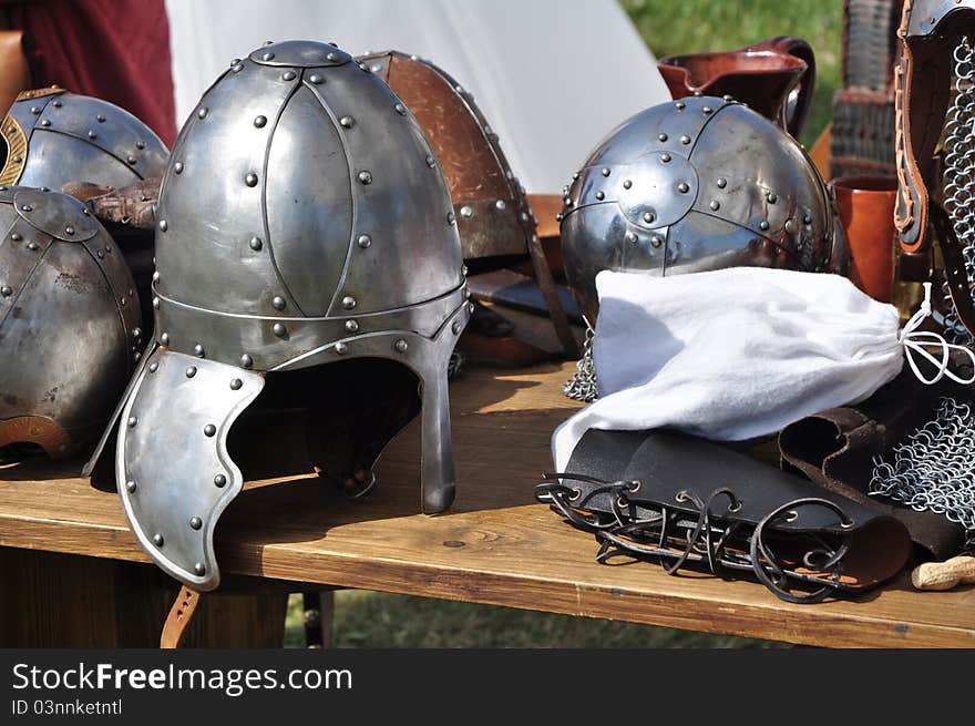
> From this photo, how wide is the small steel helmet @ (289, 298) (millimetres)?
About 197 mm.
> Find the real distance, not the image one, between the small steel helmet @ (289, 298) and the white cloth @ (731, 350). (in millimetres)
I'd say 300 mm.
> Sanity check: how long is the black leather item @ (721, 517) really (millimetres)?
Probably 231 mm.
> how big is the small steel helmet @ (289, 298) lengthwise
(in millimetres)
Probably 350 mm.
